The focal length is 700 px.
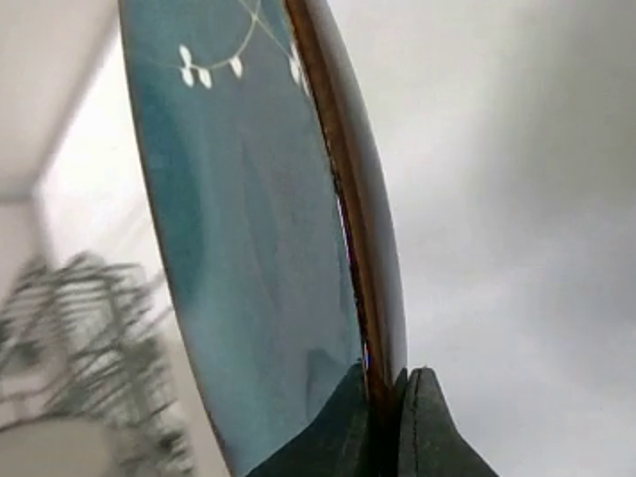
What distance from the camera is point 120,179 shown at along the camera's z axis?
79.2 centimetres

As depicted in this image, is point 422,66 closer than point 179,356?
Yes

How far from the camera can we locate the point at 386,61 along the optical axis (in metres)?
0.430

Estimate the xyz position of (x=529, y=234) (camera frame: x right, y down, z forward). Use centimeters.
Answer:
(10.8, -0.2, 34.9)

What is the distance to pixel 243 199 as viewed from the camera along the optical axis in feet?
0.667

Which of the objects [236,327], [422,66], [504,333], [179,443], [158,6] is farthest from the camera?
[179,443]

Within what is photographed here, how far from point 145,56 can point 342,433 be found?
154 mm

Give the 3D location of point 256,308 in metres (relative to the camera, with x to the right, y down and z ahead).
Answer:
(-0.018, 0.021, 0.213)

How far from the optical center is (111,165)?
808 mm

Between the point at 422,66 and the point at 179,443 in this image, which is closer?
the point at 422,66

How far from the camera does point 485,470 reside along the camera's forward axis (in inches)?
3.37

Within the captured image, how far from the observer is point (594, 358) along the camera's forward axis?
12.63 inches

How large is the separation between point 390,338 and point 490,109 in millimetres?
273

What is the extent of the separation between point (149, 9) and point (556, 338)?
240 millimetres

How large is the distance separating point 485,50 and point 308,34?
27.7cm

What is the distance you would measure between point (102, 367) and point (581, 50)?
24.30 inches

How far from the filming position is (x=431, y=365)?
0.415 metres

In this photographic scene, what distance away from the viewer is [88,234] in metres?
0.889

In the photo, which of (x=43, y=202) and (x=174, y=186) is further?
(x=43, y=202)

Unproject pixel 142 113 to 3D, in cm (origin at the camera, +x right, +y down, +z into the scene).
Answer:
(-5.5, -3.9, 23.6)

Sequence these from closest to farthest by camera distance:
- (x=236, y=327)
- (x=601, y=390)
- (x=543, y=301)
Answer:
1. (x=236, y=327)
2. (x=601, y=390)
3. (x=543, y=301)

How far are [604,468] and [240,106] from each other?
25.1 cm

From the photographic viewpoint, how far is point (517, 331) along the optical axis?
1.180ft
